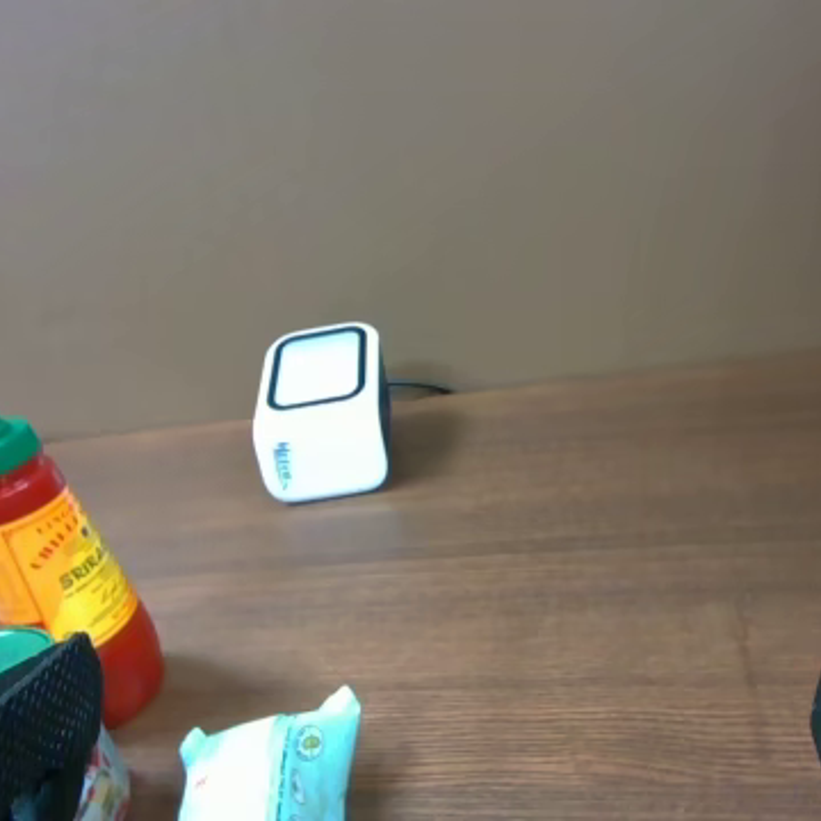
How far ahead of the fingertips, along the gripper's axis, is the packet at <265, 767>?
0.119 m.
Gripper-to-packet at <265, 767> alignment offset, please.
Left 0.071 m, then down 0.161 m.
